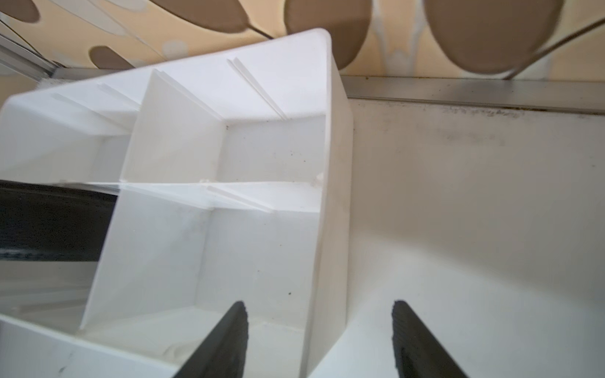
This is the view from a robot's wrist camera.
The point at 44,352 appears at a camera distance of 26.1 cm.
In the real scene, the point at 306,237 and the point at 87,103 are separated by 25.2 cm, point to point.
The picture puts the point at 357,139 at a depth of 20.1 cm.
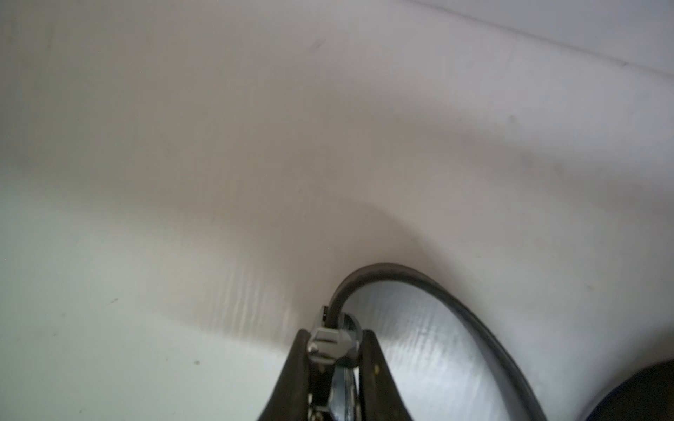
The point at 417,169 appears at a camera distance of 11.2 cm.
In the real scene, the point at 563,92 and the point at 561,323 are separated by 10.0 cm, point to point.
The picture puts the point at 535,251 at a depth of 11.0 cm.
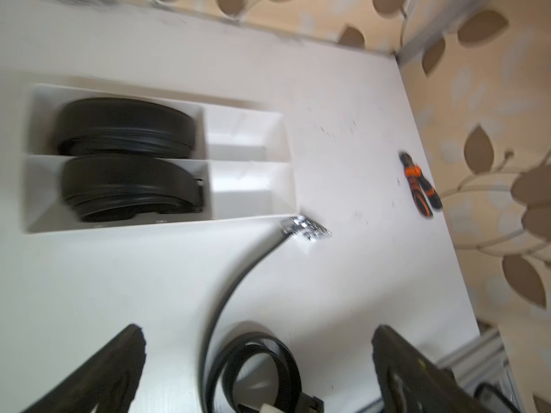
The point at 471,19 appears at a camera distance of 57.7 cm.
In the real scene, the point at 77,82 and the point at 471,19 are separated by 83.0 cm, point to point.
The picture puts the point at 517,74 at a depth of 52.5 cm.
